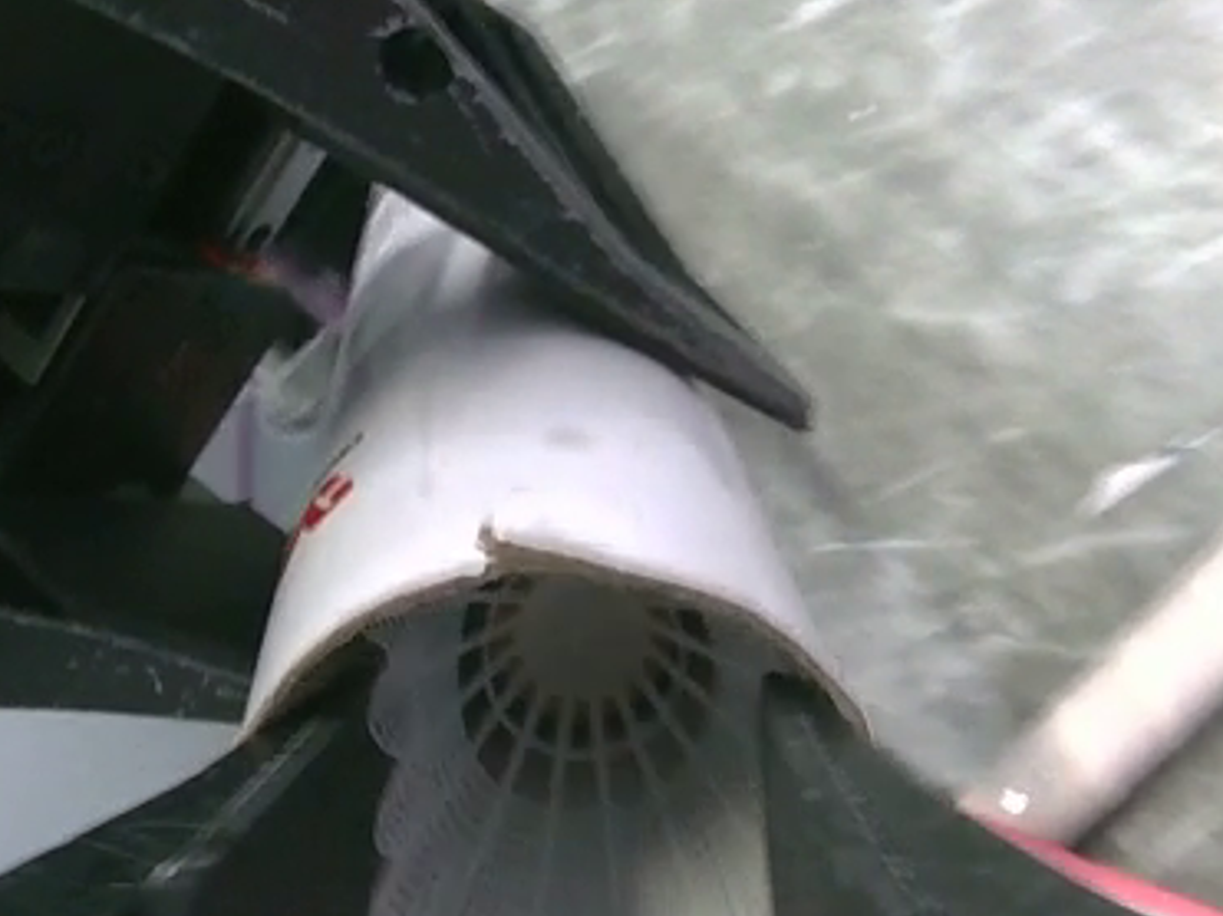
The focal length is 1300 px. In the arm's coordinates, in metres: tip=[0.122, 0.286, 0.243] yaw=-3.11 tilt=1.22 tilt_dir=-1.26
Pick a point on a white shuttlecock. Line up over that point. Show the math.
White shuttlecock: at (575, 864)
Going straight down, the gripper lands at: (672, 721)
Gap right in the picture: about -0.009 m
Gap up in the picture: about -0.018 m
Picture right, in the arm's axes = (cos(yaw), sin(yaw)) = (cos(-3.11), sin(-3.11)) = (-1.000, -0.032)
Picture up, in the arm's axes = (-sin(yaw), cos(yaw)) = (0.032, -1.000)
Move = gap right * picture right + gap up * picture up = -0.009 * (-1.000, -0.032) + (-0.018) * (0.032, -1.000) = (0.008, 0.018) m
Target = tip + move = (0.122, 0.286) + (0.008, 0.018) = (0.130, 0.304) m
Length of the move = sqrt(0.008^2 + 0.018^2) = 0.01970 m
Lined up to begin with (within 0.02 m)? 0.01970 < 0.02, so yes
